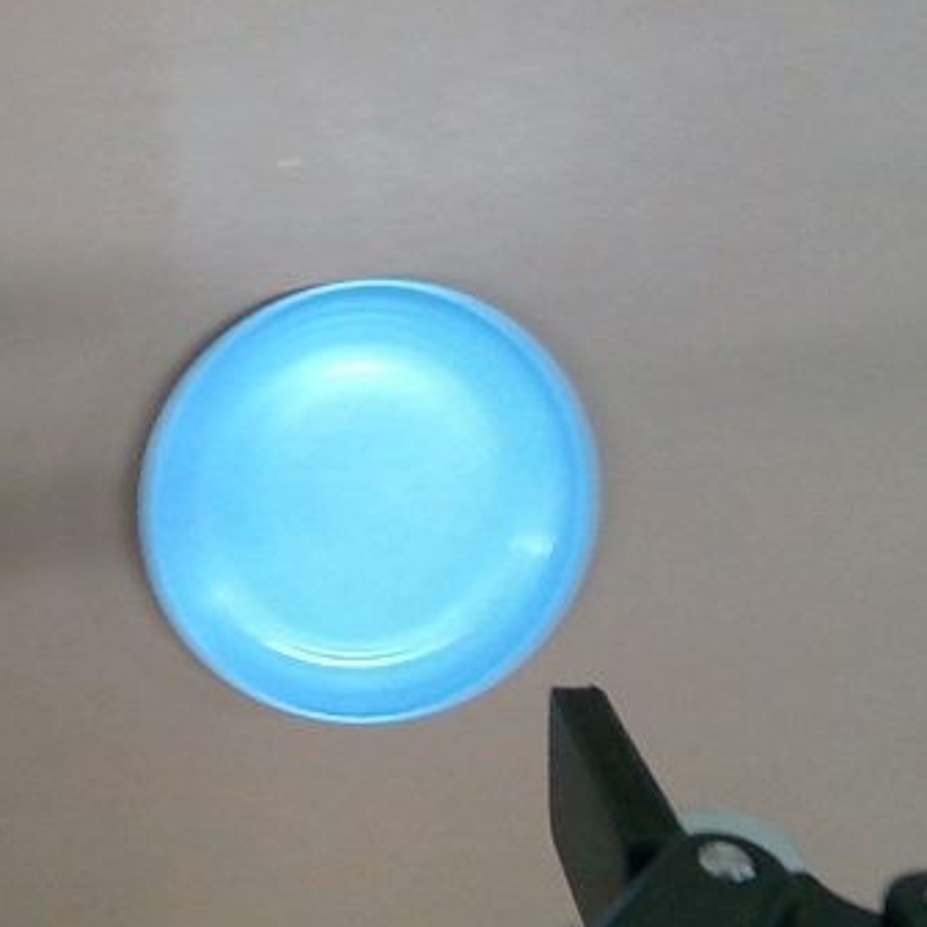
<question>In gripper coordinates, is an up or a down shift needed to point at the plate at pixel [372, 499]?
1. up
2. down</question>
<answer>2</answer>
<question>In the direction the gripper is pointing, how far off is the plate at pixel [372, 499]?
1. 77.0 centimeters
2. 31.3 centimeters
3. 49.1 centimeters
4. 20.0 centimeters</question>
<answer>2</answer>
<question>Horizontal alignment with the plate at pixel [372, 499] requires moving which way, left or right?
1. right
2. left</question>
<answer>1</answer>
